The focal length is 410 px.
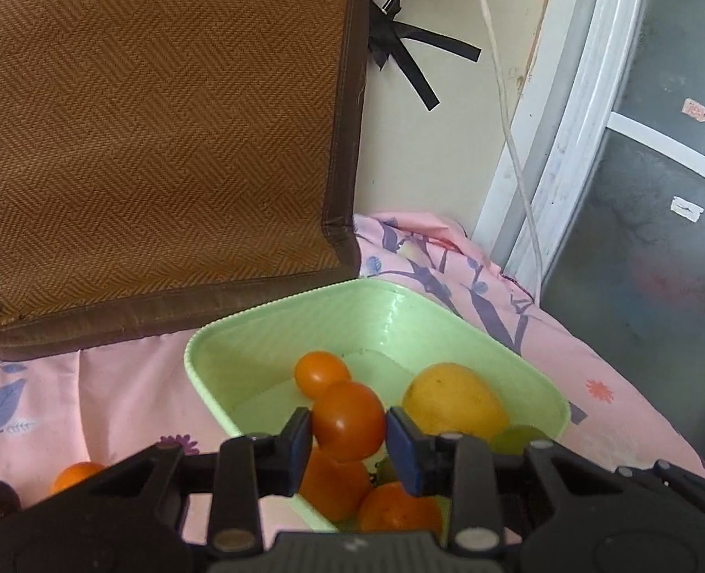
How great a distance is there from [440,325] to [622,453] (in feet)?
0.612

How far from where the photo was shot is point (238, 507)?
66 millimetres

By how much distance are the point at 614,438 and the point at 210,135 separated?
413mm

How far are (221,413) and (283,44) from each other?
0.955 ft

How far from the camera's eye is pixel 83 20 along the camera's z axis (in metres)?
0.203

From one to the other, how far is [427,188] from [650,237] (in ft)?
0.947

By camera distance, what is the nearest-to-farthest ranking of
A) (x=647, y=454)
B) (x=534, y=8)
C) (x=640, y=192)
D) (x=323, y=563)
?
(x=323, y=563)
(x=647, y=454)
(x=640, y=192)
(x=534, y=8)

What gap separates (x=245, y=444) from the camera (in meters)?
0.094

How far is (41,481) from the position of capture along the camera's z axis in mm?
148

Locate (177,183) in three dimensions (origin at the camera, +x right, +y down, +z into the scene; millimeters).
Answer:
(-145, -88, 315)

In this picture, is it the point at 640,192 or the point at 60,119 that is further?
the point at 640,192

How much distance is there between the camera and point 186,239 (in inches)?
13.51

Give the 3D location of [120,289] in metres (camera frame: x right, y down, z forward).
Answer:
(-0.188, -0.001, 0.296)

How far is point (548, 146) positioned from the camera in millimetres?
504

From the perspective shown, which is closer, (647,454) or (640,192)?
(647,454)

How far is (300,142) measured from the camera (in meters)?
0.352

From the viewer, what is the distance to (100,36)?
0.219 metres

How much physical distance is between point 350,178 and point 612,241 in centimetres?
33.2

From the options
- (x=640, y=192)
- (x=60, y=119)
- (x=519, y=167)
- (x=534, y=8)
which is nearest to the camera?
(x=60, y=119)

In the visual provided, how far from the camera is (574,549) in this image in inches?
1.93

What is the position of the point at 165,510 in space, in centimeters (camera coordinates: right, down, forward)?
(-3.7, 4.3, 6.6)

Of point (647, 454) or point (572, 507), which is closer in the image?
point (572, 507)

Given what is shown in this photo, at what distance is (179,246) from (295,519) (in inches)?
10.05
